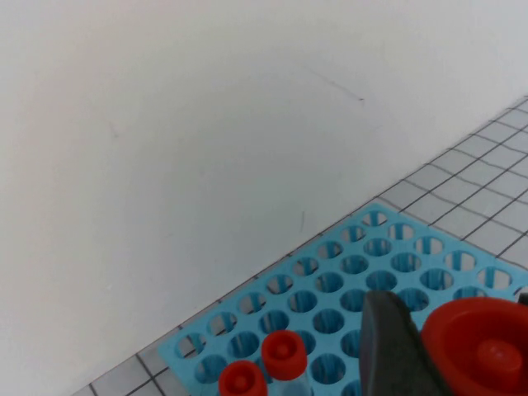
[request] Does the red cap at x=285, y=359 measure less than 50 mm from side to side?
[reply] Yes
